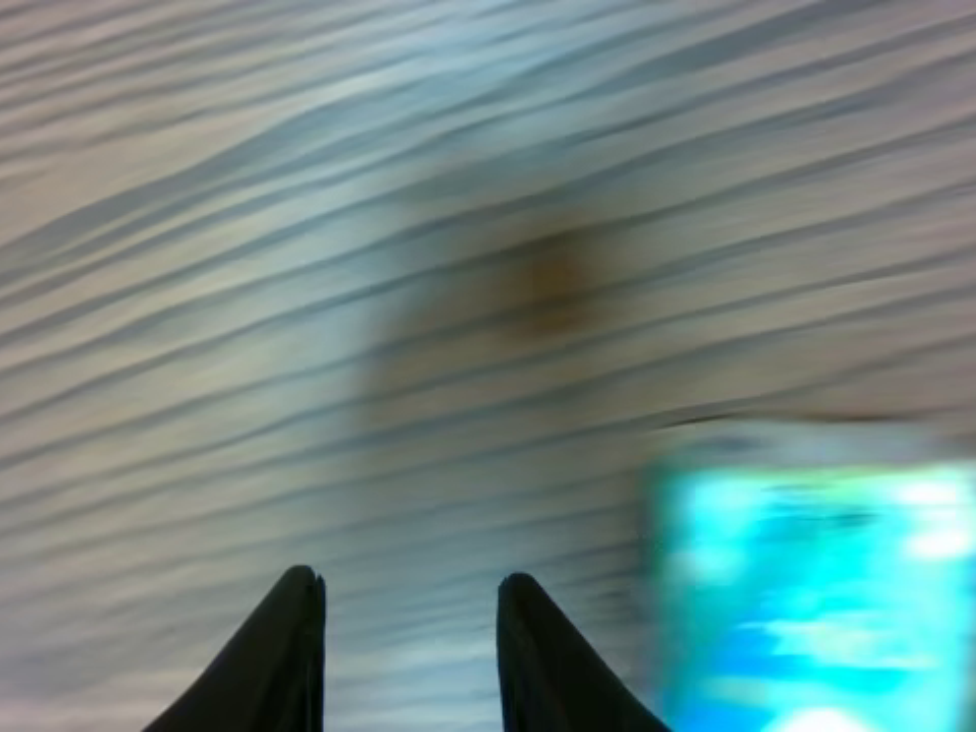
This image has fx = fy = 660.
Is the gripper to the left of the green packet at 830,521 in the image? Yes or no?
Yes.

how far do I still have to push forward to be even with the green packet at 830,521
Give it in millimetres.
19

